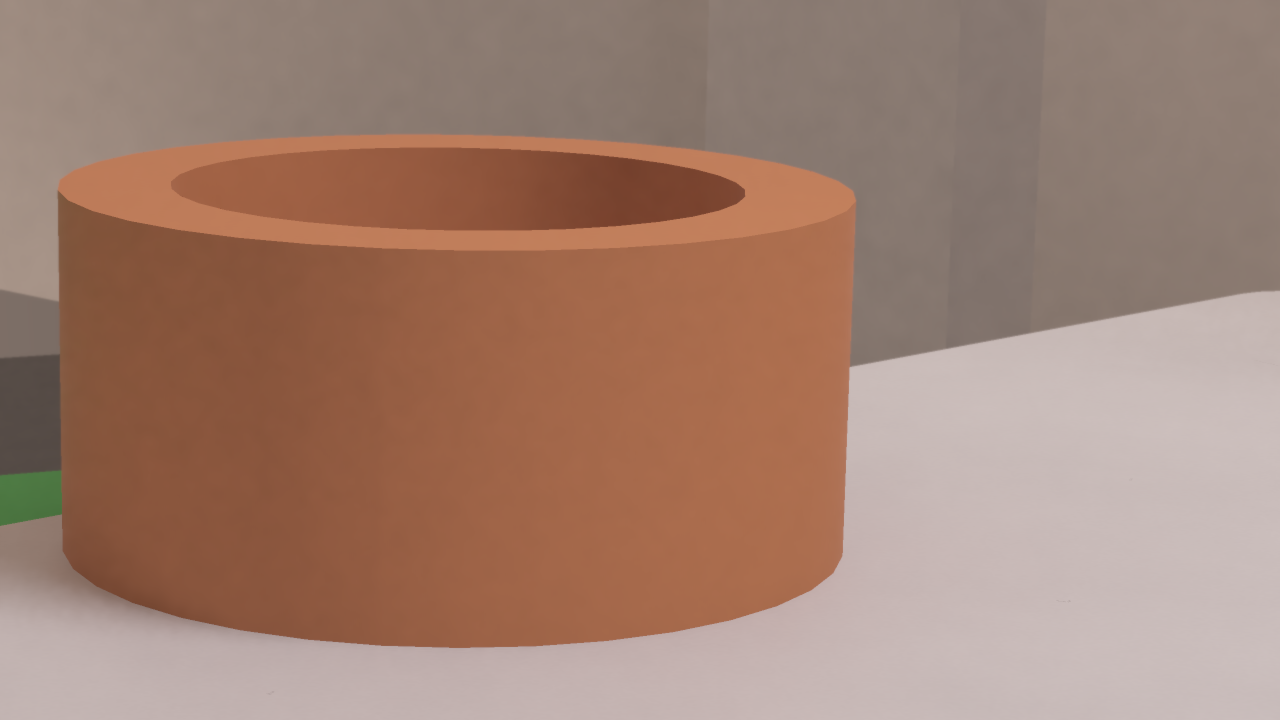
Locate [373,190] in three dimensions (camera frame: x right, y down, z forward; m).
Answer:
(-0.038, -0.024, 0.447)

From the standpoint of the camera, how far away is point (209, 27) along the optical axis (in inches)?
198.89

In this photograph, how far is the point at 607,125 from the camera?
14.843ft

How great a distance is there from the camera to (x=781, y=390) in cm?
38.5

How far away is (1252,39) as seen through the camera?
12.542ft

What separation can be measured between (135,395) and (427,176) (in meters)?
0.082

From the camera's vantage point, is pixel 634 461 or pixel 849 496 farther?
pixel 849 496

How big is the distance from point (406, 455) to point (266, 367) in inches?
0.78

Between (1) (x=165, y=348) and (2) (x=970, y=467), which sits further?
(2) (x=970, y=467)

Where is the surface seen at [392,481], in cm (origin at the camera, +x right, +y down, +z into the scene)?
(-2.9, 1.4, 36.6)

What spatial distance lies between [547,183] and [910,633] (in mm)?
101

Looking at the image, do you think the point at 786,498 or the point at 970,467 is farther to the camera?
the point at 970,467

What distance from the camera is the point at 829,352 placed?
1.301 ft

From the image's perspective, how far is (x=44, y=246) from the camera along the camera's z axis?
5.404 m

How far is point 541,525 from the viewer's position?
0.369 meters

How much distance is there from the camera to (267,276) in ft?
1.198

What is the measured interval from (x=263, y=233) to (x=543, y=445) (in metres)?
0.042

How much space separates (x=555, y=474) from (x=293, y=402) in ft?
0.105

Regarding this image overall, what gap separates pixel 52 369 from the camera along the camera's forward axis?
15.854ft

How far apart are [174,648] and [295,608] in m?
0.015

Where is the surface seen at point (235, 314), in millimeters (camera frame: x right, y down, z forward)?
(-48, -5, 368)
